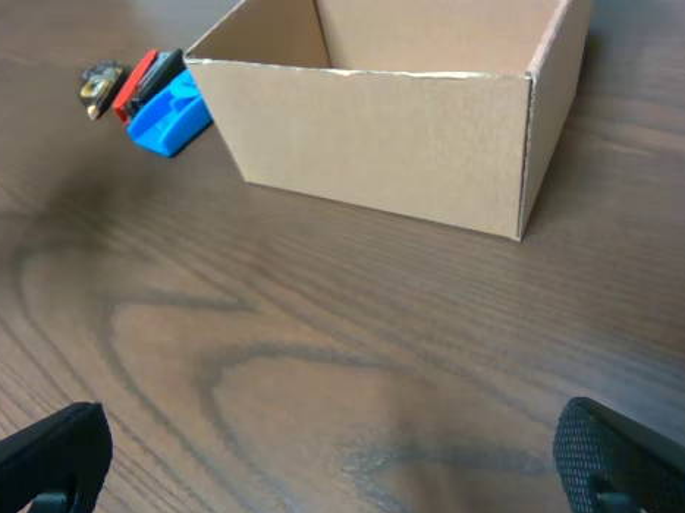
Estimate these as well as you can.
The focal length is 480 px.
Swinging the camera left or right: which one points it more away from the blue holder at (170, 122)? right
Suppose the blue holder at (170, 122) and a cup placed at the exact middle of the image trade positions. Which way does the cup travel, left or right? left
